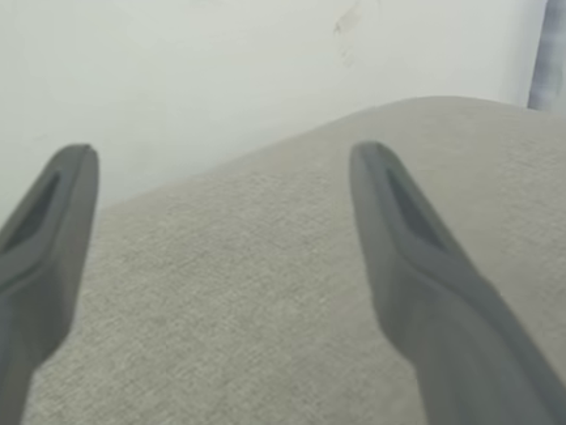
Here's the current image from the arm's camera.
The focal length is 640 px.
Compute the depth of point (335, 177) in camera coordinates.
39.2 cm.

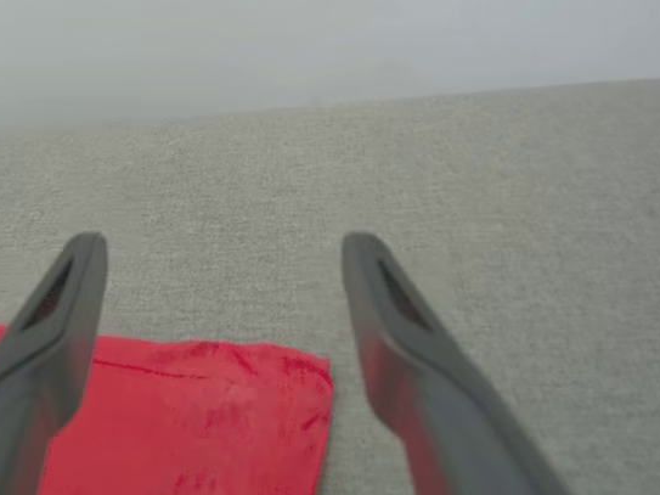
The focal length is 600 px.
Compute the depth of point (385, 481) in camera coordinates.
20.3 cm.

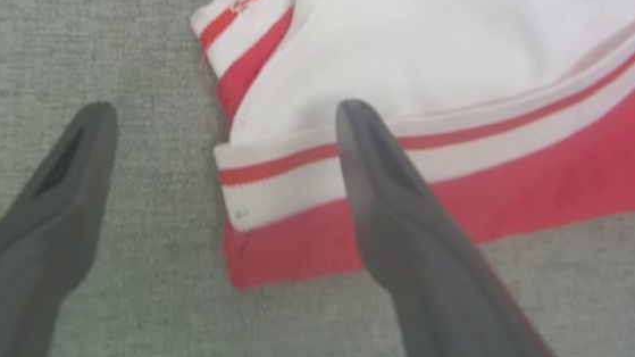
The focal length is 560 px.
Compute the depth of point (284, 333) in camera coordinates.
14.2 cm.

